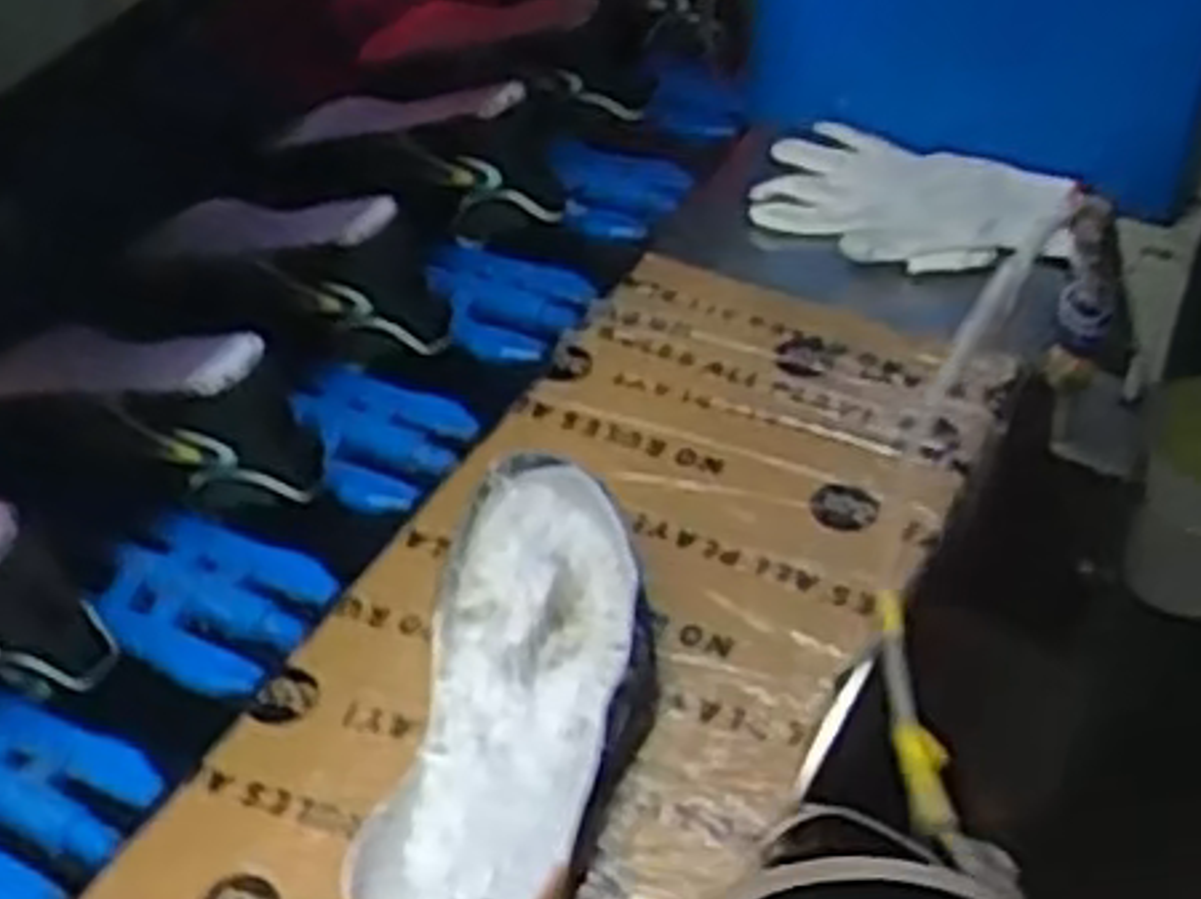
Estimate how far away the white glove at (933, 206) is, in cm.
97.3
